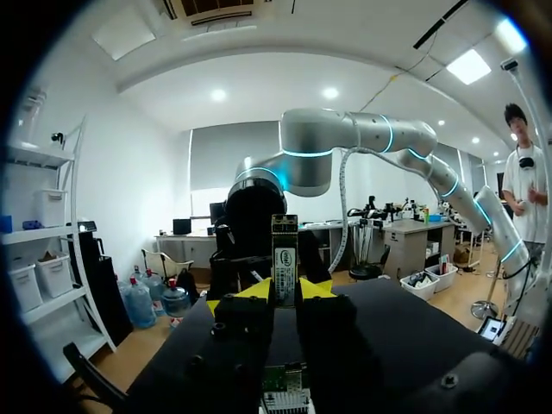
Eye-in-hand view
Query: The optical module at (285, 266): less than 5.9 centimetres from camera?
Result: No.
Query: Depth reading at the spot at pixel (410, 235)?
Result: 156.3 centimetres.
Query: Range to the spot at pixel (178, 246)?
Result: 284.0 centimetres.
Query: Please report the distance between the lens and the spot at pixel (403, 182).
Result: 281.9 centimetres.
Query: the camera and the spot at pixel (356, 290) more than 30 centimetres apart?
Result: Yes.
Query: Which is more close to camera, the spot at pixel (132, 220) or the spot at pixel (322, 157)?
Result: The spot at pixel (322, 157).
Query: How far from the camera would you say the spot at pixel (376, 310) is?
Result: 39.2 centimetres.
